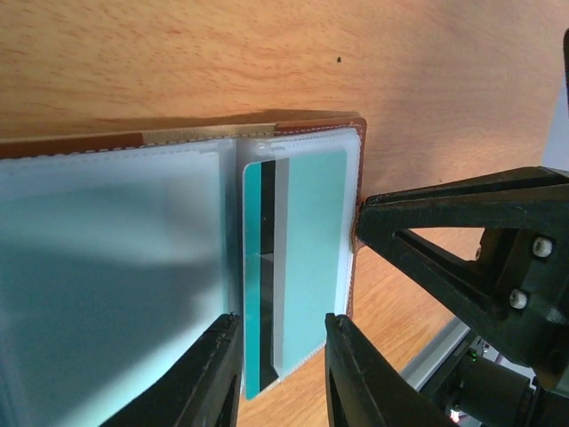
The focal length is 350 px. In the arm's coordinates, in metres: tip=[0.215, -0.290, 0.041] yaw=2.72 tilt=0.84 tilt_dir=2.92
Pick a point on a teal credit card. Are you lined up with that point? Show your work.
Teal credit card: at (295, 284)
Spot straight below the gripper: (221, 297)
Error right in the image ≈ 0.029 m
Error up in the image ≈ -0.003 m
Image right, in the arm's axes = (cos(yaw), sin(yaw)) = (cos(2.72), sin(2.72)) = (-0.912, 0.409)
Image up, in the arm's axes = (-sin(yaw), cos(yaw)) = (-0.409, -0.912)
Move = error right × image right + error up × image up = 0.029 × (-0.912, 0.409) + (-0.003) × (-0.409, -0.912) = (-0.025, 0.015) m
Goal = tip + move = (0.215, -0.290) + (-0.025, 0.015) = (0.190, -0.275) m
Length of the move = √((-0.025)² + 0.015²) = 0.029 m
Lined up (within 0.02 m)? 0.029 ≥ 0.02, so no
